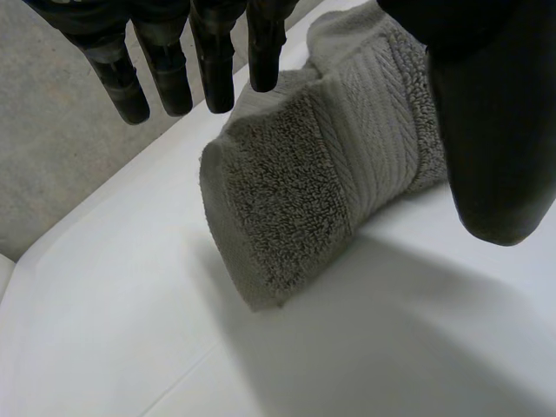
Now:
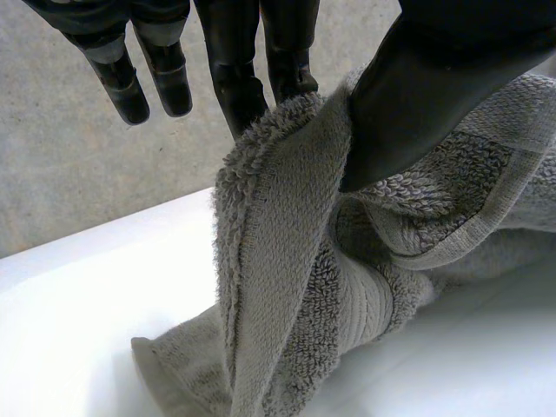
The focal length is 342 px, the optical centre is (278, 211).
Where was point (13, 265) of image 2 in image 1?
[48, 239]
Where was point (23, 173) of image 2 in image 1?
[14, 154]
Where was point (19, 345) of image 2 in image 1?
[65, 292]
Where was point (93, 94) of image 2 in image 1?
[35, 48]
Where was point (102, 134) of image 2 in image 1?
[67, 88]
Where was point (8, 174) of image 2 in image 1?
[2, 160]
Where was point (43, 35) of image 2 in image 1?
out of view
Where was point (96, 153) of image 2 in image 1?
[71, 110]
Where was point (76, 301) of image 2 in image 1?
[100, 244]
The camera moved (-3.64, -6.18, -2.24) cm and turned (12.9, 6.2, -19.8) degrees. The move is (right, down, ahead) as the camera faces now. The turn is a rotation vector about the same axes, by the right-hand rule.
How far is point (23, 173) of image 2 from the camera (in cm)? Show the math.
Match in image 1: (14, 154)
Lens distortion: small
With the camera's turn undone = (14, 154) rotated by (-12.9, -6.2, 19.8) degrees = (-12, 132)
Disparity in y = 132 - 173 = -41 px
Pixels from centre = 132 - 211 = -79 px
Depth = (focal length * move down - pixels from centre * move ahead) / disparity = (342 * (-6.18) - (-79) * (-2.24)) / (-41) = (-2113.56 - 176.96) / (-41) = -2290.52 / (-41) = 55.9 cm
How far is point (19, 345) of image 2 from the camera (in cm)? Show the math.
Match in image 1: (65, 292)
Lens distortion: small
With the camera's turn undone = (65, 292) rotated by (-12.9, -6.2, 19.8) degrees = (-37, 290)
Disparity in x = -37 - 19 = -56 px
Pixels from centre = -37 - 278 = -315 px
Depth = (focal length * move right - pixels from centre * move ahead) / disparity = (342 * (-3.64) - (-315) * (-2.24)) / (-56) = (-1244.88 - 705.6) / (-56) = -1950.48 / (-56) = 34.8 cm
